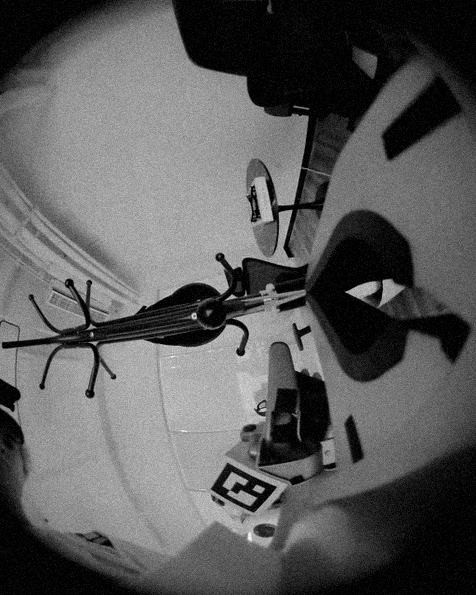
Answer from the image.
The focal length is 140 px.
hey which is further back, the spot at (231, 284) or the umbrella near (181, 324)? The spot at (231, 284).
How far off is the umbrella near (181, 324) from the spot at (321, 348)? 19.9 centimetres.
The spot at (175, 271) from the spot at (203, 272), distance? 52.8 centimetres.
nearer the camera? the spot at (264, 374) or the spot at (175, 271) The spot at (264, 374).
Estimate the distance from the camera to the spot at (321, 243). 7.6 centimetres.
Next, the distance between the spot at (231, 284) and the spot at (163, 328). 14.5 centimetres.
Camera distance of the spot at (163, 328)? 21.8 centimetres.
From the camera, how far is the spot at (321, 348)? 7.7 centimetres.
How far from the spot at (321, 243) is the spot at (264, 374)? 185.8 centimetres.
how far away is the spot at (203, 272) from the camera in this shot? 223.2 centimetres.
